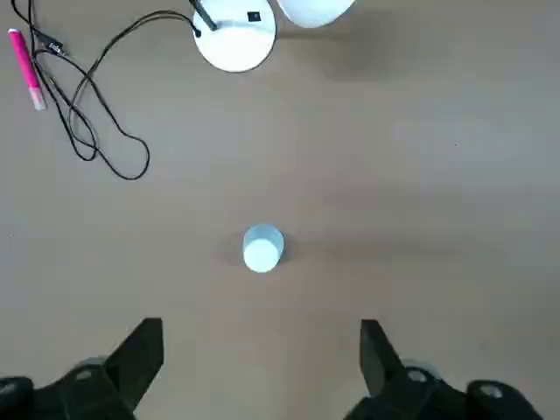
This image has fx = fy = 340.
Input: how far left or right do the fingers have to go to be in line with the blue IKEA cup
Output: left by 3 cm
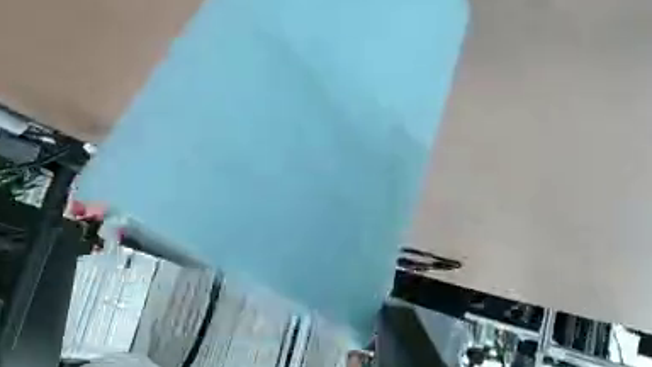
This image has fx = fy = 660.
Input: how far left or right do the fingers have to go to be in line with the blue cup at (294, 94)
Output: right by 2 cm
